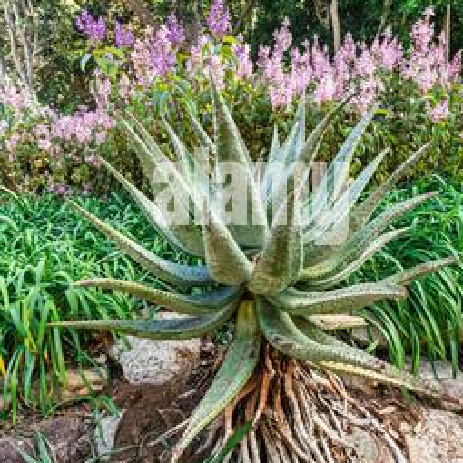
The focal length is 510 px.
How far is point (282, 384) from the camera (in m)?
1.153
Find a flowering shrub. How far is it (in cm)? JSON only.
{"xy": [293, 71], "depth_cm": 253.7}
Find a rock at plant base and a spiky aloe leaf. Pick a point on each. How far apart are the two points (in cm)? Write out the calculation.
Rock at plant base: at (51, 433), depth ≈ 136.1 cm
Spiky aloe leaf: at (160, 325), depth ≈ 106.7 cm
Gap in the image plane ≈ 48.6 cm
Depth gap = 136.1 − 106.7 = 29.4 cm
Distance = √(gap in the image plane² + depth gap²) = √(48.6² + 29.4²) = 56.8 cm
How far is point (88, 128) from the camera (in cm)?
296.7
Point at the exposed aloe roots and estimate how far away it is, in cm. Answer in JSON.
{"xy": [295, 420], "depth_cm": 113.1}
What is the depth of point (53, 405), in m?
1.448
